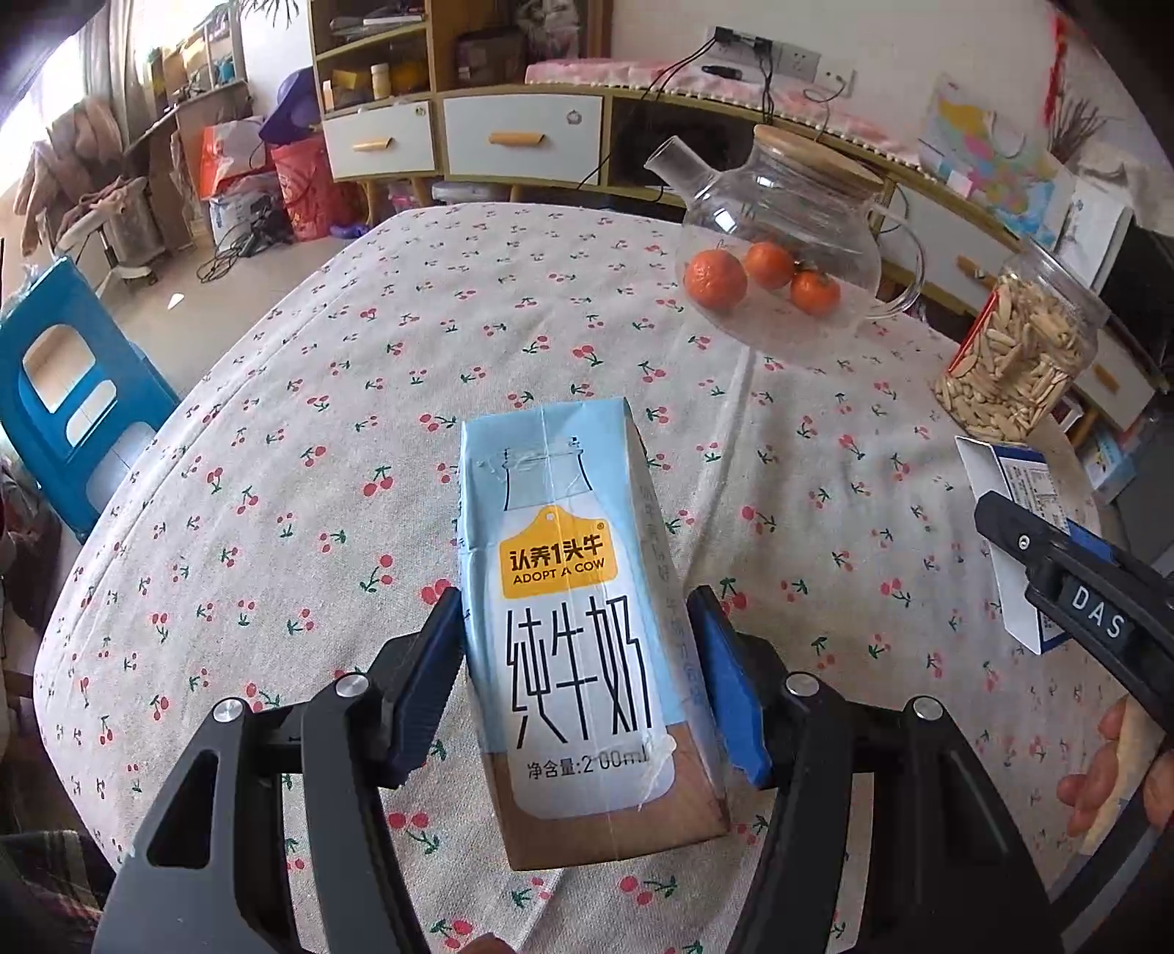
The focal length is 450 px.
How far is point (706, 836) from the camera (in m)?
0.067
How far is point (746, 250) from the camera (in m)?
0.224
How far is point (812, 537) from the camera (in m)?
0.185
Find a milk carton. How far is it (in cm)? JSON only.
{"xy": [588, 687], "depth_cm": 8.6}
